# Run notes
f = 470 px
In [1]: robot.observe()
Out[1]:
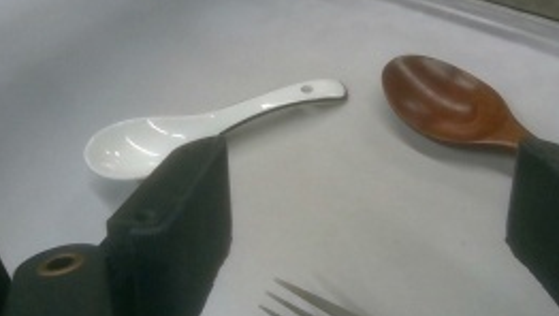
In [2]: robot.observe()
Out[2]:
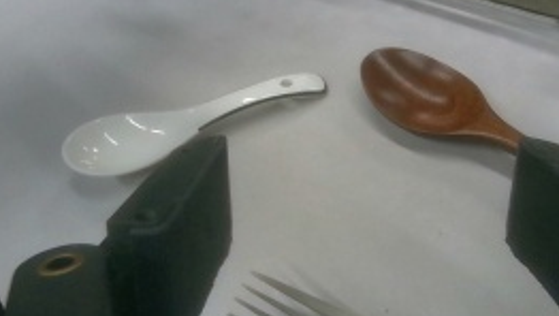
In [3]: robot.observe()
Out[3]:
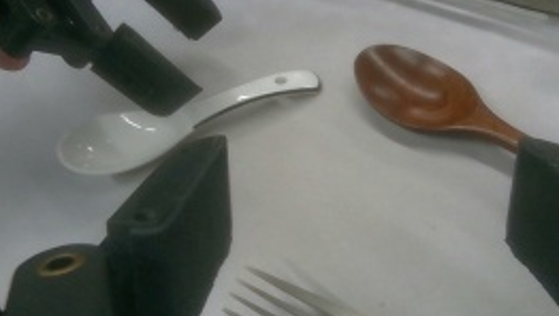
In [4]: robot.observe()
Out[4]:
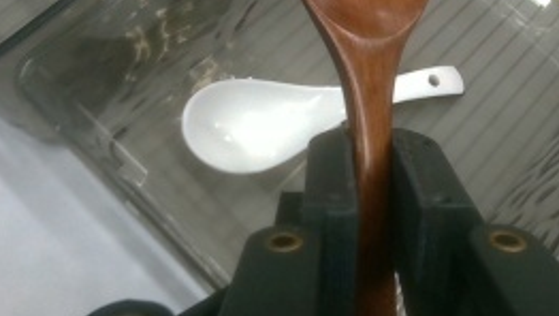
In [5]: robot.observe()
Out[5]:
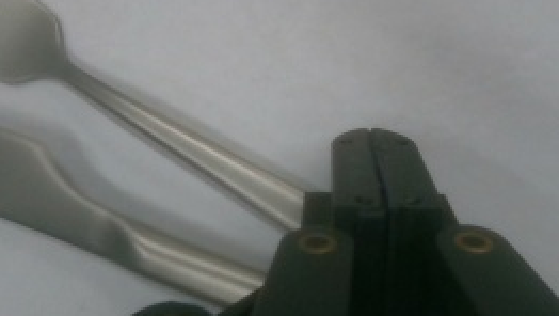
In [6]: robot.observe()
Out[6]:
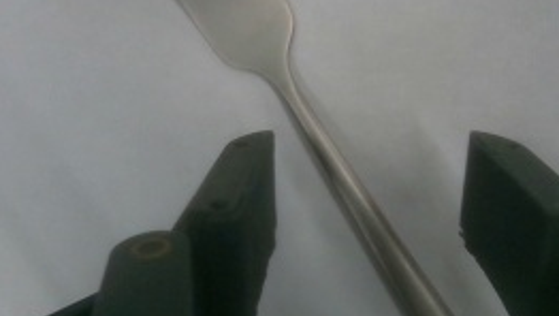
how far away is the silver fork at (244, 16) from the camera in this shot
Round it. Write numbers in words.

twelve centimetres

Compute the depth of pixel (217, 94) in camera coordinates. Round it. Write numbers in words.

thirteen centimetres

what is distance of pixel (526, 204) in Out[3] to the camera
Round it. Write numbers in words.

nine centimetres

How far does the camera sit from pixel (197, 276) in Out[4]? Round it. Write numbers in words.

twenty centimetres

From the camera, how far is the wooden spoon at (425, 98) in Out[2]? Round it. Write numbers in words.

twenty centimetres

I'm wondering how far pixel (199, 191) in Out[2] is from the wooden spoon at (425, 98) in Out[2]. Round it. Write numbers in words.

fourteen centimetres

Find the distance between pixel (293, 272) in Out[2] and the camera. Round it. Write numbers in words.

nineteen centimetres

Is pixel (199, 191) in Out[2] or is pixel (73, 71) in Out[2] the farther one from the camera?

pixel (73, 71) in Out[2]

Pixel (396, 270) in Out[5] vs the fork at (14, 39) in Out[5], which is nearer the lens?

pixel (396, 270) in Out[5]

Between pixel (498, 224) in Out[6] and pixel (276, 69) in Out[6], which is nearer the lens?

pixel (498, 224) in Out[6]

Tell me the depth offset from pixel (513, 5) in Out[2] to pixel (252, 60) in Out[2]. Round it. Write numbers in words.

four centimetres

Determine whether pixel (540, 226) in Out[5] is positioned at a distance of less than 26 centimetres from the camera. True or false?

true

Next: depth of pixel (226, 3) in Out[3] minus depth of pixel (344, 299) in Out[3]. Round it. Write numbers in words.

fifteen centimetres

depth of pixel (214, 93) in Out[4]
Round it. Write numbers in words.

twenty centimetres

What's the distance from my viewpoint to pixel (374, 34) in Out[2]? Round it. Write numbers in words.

twenty-six centimetres

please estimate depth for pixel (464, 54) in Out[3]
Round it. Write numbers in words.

twenty-three centimetres

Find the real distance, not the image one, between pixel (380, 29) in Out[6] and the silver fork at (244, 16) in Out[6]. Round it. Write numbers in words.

four centimetres

